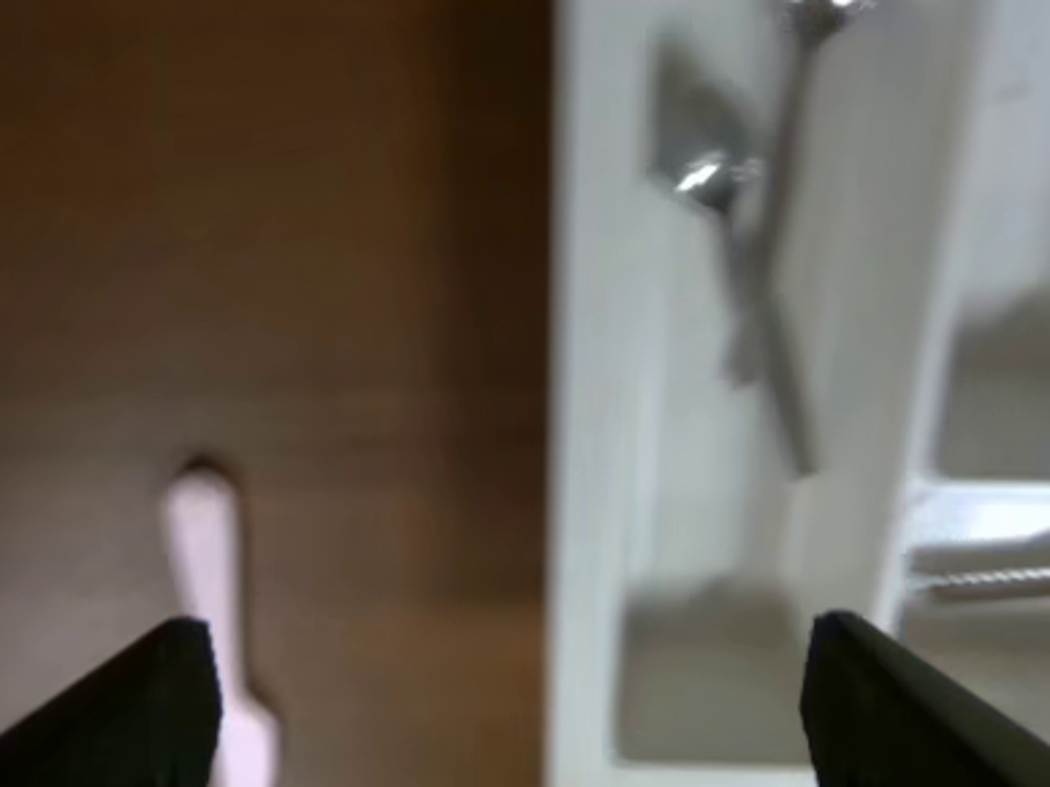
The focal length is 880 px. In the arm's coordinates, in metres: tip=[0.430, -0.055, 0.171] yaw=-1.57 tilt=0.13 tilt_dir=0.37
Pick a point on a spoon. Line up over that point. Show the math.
Spoon: pixel (199, 497)
Going straight down, the gripper lands at: (544, 263)
Error right in the image ≈ -0.116 m
Error up in the image ≈ -0.084 m
Image right, in the arm's axes = (cos(yaw), sin(yaw)) = (cos(-1.57), sin(-1.57)) = (0.001, -1.000)
Image up, in the arm's axes = (-sin(yaw), cos(yaw)) = (1.000, 0.001)
Move = error right * image right + error up * image up = -0.116 * (0.001, -1.000) + (-0.084) * (1.000, 0.001) = (-0.084, 0.116) m
Target = tip + move = (0.430, -0.055) + (-0.084, 0.116) = (0.346, 0.061) m
Length of the move = sqrt((-0.084)^2 + 0.116^2) = 0.143 m
Lined up before the move (within 0.02 m)? 0.143 >= 0.02, so no
